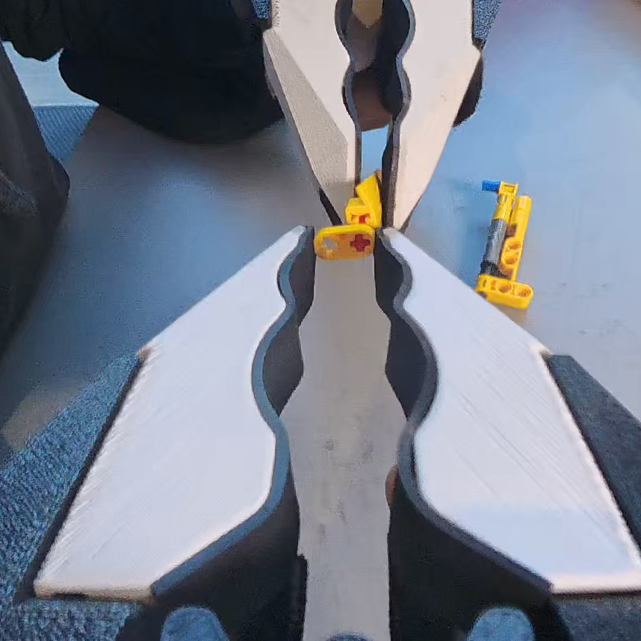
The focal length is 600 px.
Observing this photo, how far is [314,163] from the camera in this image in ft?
0.540

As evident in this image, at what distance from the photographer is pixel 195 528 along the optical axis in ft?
0.231

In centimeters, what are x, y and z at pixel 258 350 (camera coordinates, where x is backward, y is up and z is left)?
(-9.7, -0.5, 0.9)

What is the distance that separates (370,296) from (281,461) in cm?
19.0

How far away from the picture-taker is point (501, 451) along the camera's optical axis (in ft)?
0.256

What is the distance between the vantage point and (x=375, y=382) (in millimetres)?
237

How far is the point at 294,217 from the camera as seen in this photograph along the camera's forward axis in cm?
30.3

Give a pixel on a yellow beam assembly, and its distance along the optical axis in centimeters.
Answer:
[505,252], 25.5 centimeters

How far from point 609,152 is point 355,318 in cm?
16.9

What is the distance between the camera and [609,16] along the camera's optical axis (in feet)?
1.268

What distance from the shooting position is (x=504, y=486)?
2.89 inches

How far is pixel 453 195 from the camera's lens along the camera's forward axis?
11.71 inches

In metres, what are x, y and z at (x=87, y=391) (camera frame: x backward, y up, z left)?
(-0.090, -0.010, 0.033)

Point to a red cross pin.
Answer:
(361, 244)
